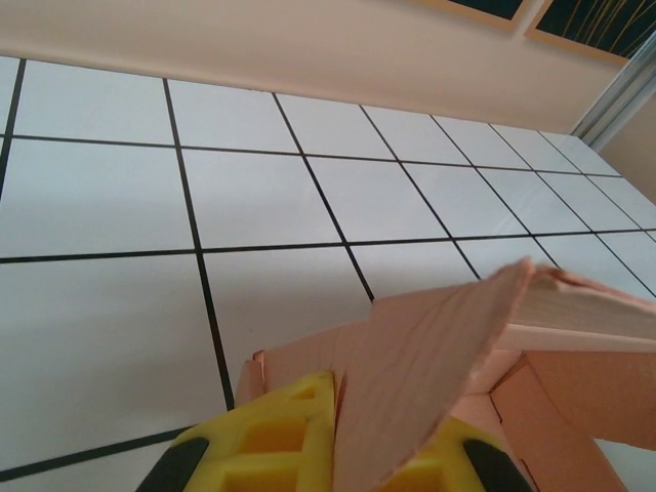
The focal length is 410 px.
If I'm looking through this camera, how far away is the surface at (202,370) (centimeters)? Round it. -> 19
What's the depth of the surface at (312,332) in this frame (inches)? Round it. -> 9
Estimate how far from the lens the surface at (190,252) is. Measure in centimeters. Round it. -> 23
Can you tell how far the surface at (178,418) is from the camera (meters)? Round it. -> 0.17
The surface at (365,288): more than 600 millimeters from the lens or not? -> Nope
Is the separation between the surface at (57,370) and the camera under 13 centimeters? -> Nope
